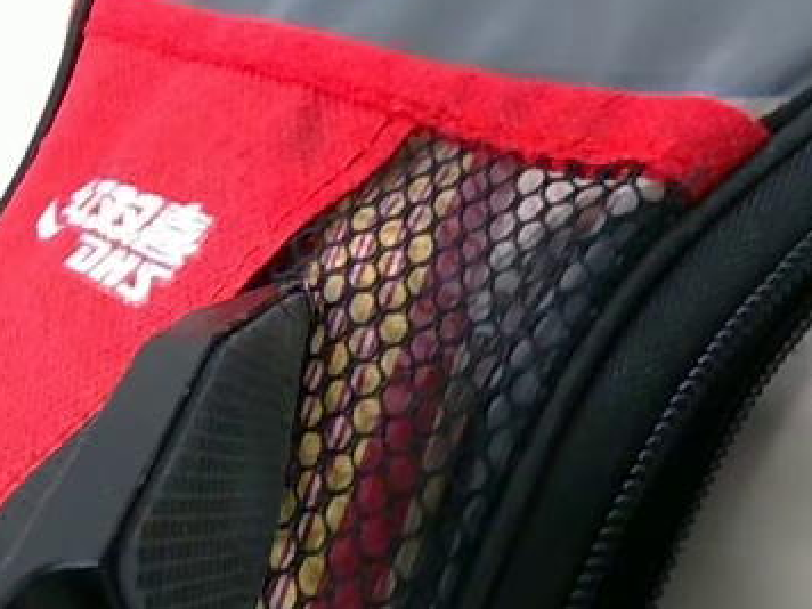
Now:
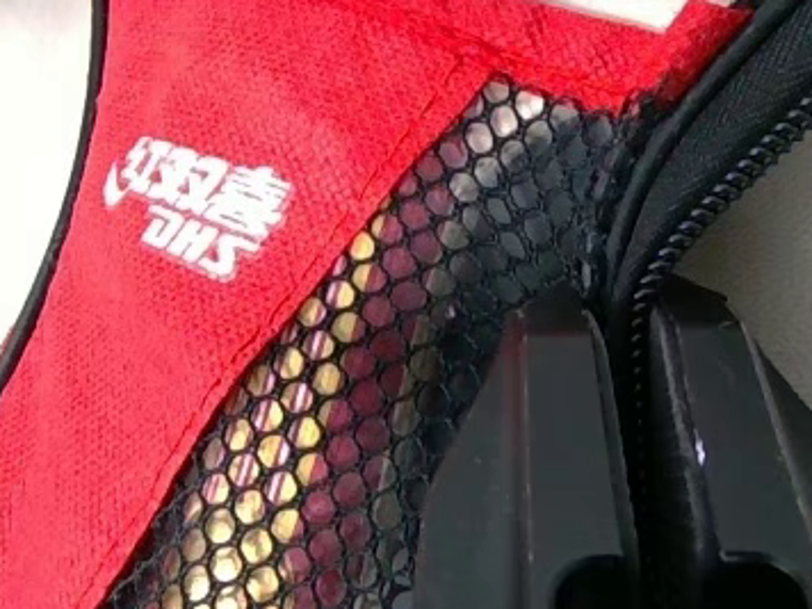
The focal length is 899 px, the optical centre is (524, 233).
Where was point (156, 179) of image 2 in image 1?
moved
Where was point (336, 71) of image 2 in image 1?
moved
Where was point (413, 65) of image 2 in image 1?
moved
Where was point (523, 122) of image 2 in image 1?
moved
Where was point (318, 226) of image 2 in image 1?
moved
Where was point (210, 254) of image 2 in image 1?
moved
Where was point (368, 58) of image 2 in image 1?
moved
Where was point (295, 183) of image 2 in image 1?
moved
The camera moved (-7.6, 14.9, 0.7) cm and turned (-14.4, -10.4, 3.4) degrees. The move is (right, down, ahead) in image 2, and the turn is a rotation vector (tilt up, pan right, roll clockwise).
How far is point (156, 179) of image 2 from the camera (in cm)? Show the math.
Same point in image 1: it moved, so can't triangulate
Depth by eye ≈ 12.8 cm
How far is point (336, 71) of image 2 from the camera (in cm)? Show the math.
Same point in image 1: it moved, so can't triangulate
Depth by eye ≈ 11.4 cm
